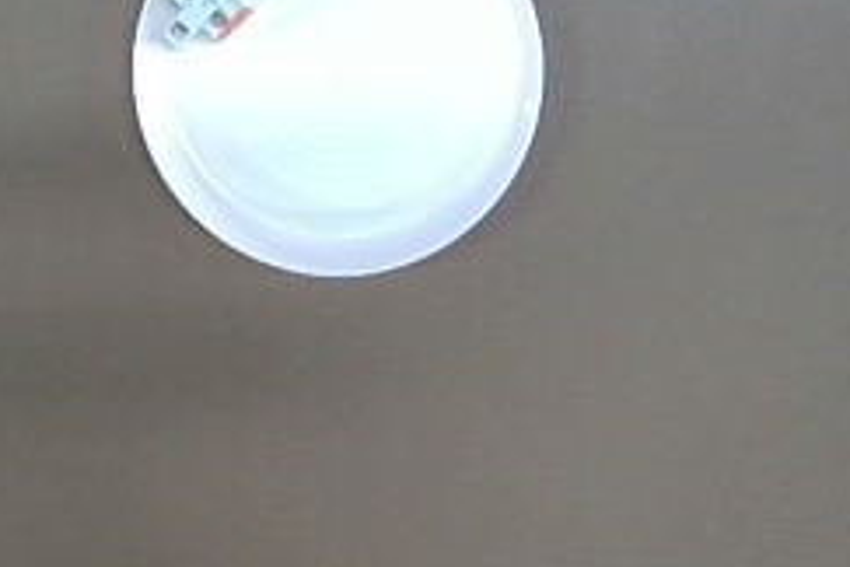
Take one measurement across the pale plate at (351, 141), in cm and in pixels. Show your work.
Real size: about 18.7 cm
Edges: (131, 71), (543, 71)
Size in pixels = 543 - 131 = 412 px
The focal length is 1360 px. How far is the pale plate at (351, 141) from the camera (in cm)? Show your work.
Distance from the camera = focal length * real size / size in pixels = 1360 * 18.7 / 412 = 61.7 cm
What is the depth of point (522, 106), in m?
0.614
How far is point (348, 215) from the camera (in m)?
0.633
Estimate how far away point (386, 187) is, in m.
0.631
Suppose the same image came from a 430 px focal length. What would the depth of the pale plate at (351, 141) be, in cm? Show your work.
Distance from the camera = focal length * real size / size in pixels = 430 * 18.7 / 412 = 19.5 cm
